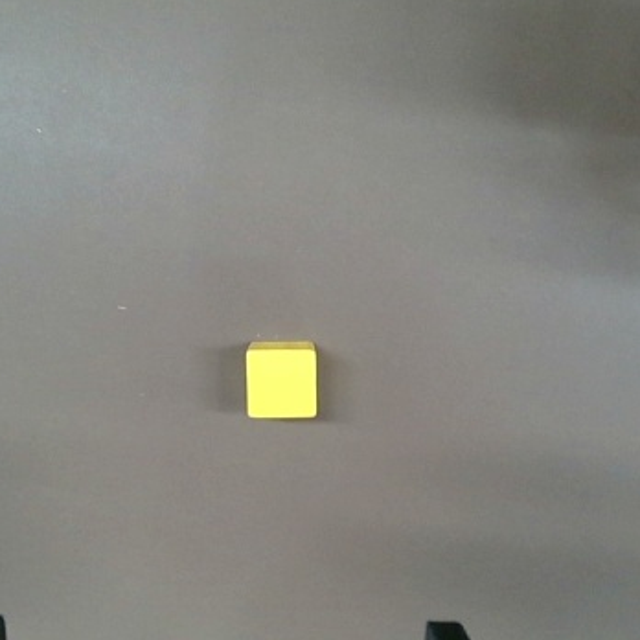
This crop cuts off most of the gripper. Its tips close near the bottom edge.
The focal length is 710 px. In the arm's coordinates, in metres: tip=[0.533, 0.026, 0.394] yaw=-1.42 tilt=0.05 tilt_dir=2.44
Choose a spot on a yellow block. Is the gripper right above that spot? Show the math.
Yellow block: pixel (278, 368)
Going straight down, the gripper lands at: (269, 388)
Error right in the image ≈ 0.007 m
Error up in the image ≈ 0.014 m
Image right, in the arm's axes = (cos(yaw), sin(yaw)) = (cos(-1.42), sin(-1.42)) = (0.150, -0.989)
Image up, in the arm's axes = (-sin(yaw), cos(yaw)) = (0.989, 0.150)
Move = error right * image right + error up * image up = 0.007 * (0.150, -0.989) + 0.014 * (0.989, 0.150) = (0.015, -0.005) m
Target = tip + move = (0.533, 0.026) + (0.015, -0.005) = (0.548, 0.021) m
Length of the move = sqrt(0.015^2 + (-0.005)^2) = 0.016 m
Lined up (within 0.02 m)? 0.016 < 0.02, so yes
